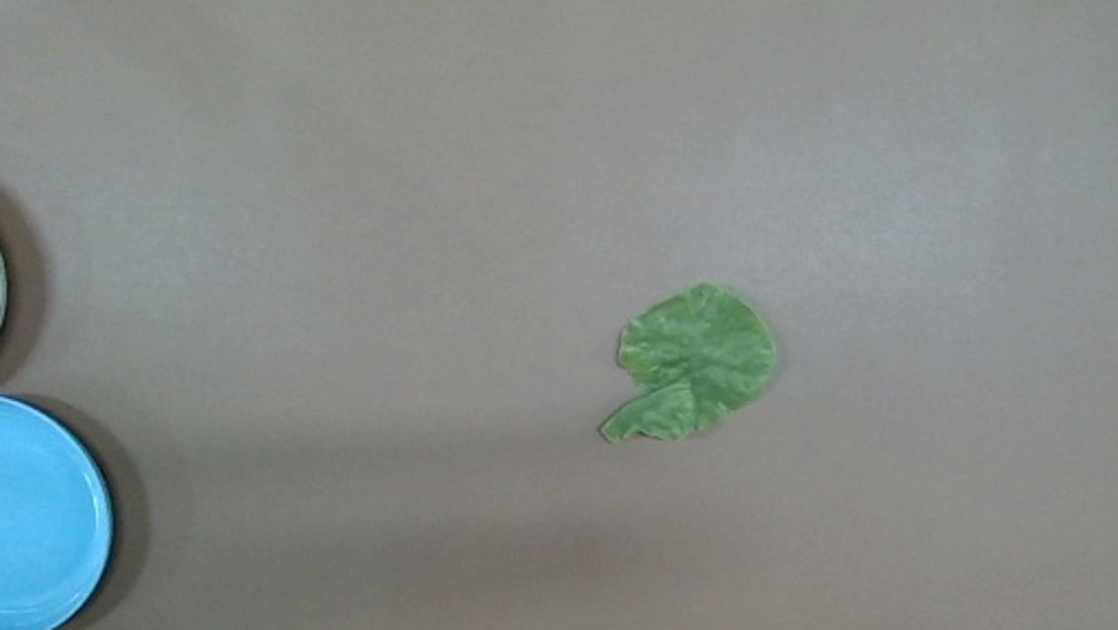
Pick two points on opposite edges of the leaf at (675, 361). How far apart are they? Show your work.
Physical span ≈ 9.8 cm
Endpoints: (650, 310), (708, 425)
Apparent span = sqrt((708 - 650)^2 + (425 - 310)^2) = 129 px
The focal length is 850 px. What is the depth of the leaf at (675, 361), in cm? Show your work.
Depth = focal length * physical span / apparent span = 850 * 9.8 / 129 = 64.6 cm
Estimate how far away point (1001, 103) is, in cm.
62.0
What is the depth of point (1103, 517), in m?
0.65
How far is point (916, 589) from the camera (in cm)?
65.9
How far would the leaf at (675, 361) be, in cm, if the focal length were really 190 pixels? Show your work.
Depth = focal length * physical span / apparent span = 190 * 9.8 / 129 = 14.4 cm
